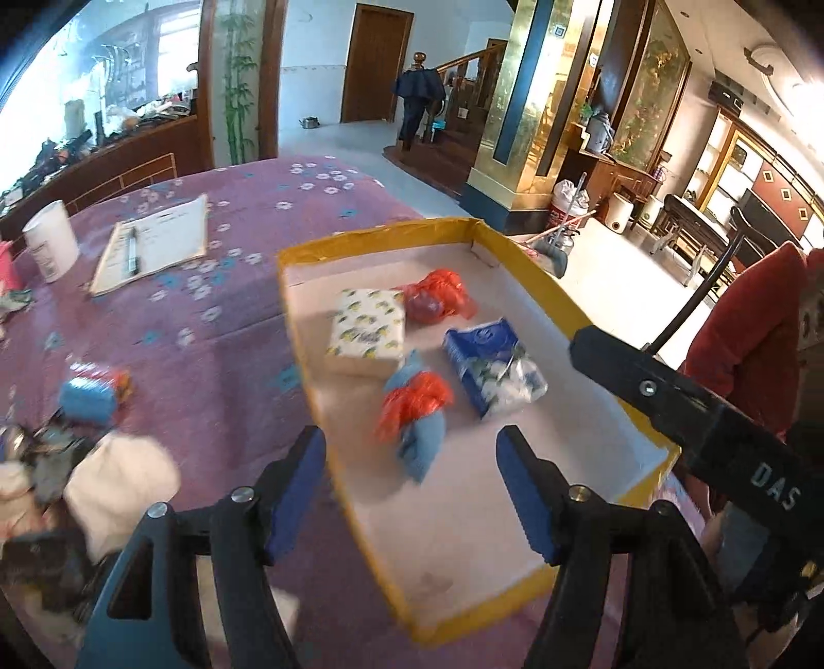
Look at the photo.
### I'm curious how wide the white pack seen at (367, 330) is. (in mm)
54

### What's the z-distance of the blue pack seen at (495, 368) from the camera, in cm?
22.3

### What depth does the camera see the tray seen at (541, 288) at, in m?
0.295

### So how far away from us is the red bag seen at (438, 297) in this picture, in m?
0.262

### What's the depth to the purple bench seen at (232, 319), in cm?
25.8

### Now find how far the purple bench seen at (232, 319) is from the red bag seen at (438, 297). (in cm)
18.8

